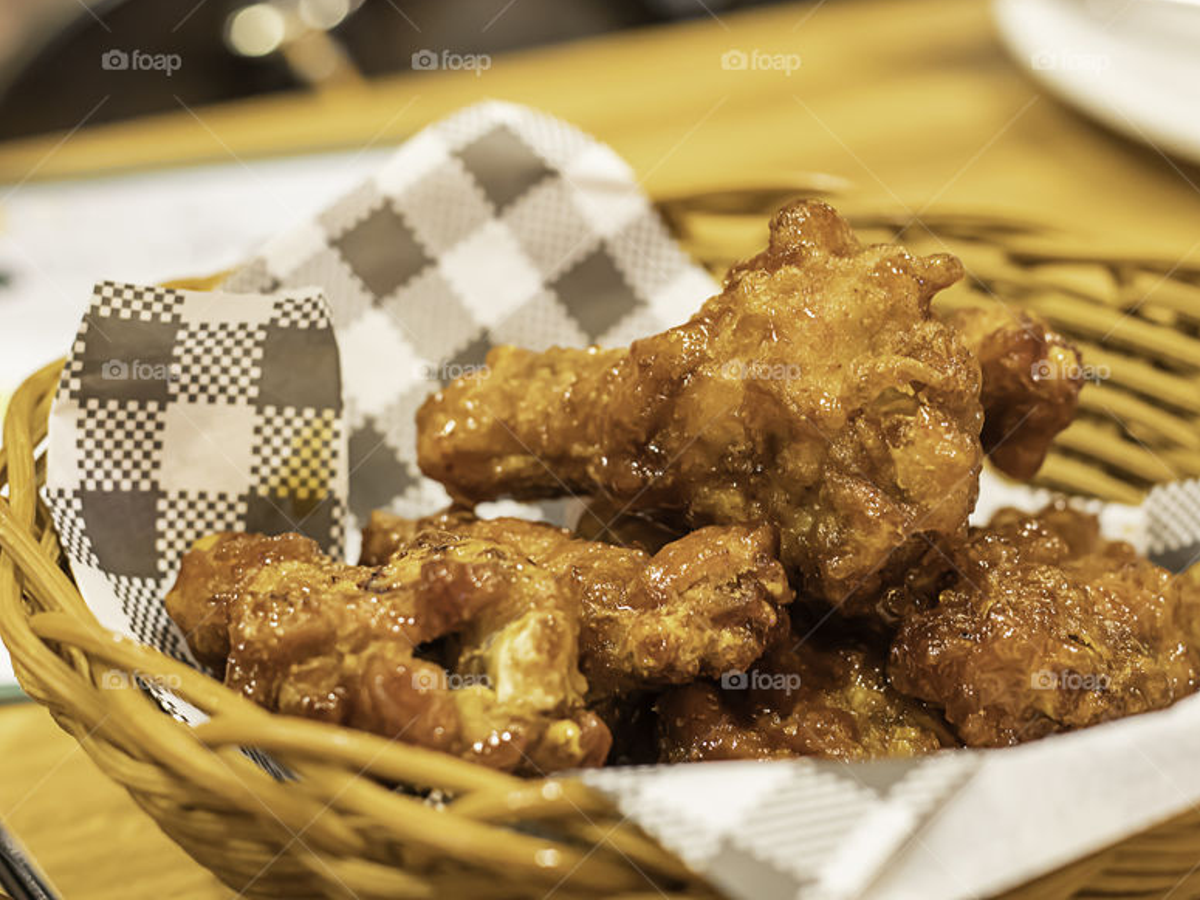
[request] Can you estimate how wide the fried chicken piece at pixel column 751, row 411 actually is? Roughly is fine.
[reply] Approximately 5 centimetres.
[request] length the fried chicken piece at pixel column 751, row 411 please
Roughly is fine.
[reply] Approximately 8 centimetres.
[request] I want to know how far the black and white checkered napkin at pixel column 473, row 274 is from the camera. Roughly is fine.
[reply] Approximately 37 centimetres.
